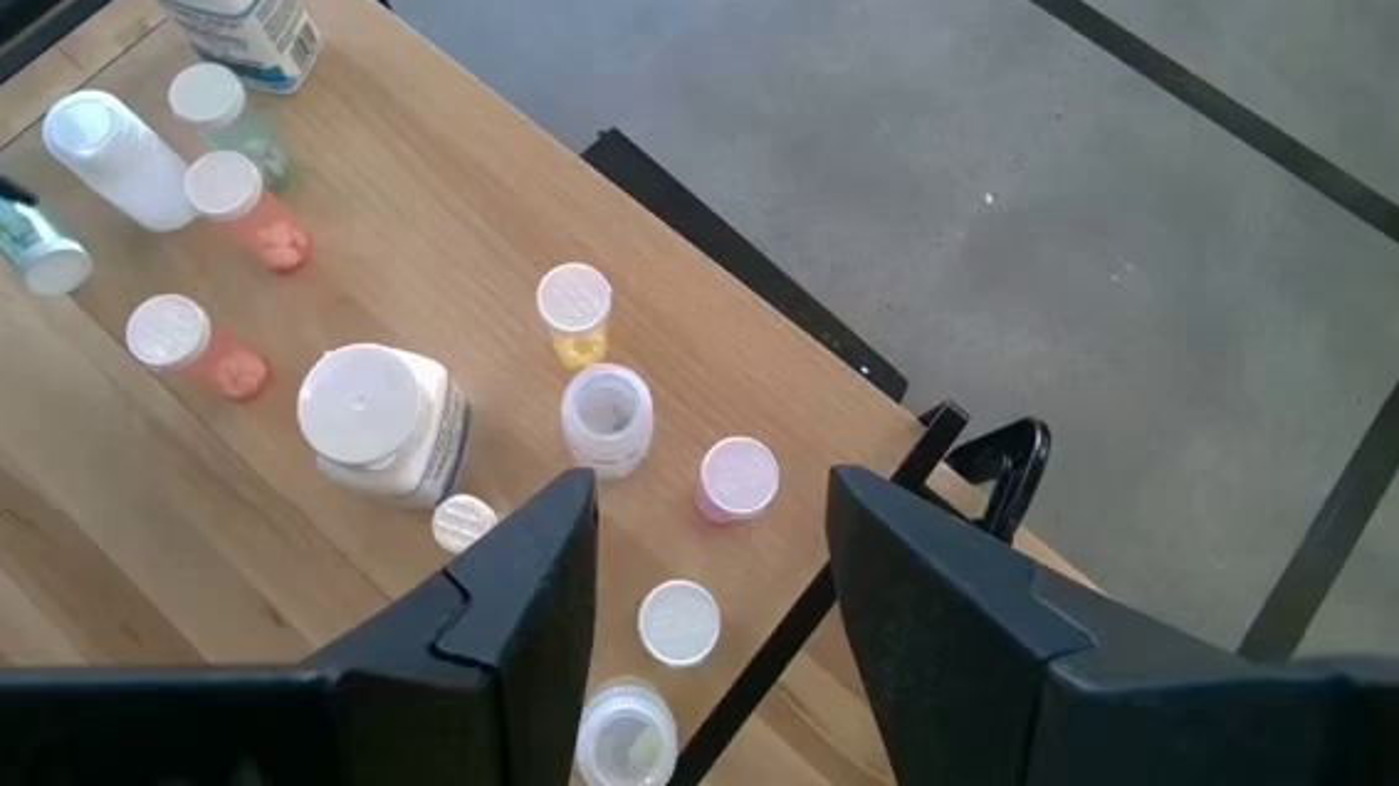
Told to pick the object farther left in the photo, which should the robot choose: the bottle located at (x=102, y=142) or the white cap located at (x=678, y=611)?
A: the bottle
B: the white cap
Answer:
A
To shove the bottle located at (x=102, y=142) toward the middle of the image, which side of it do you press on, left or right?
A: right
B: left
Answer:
B
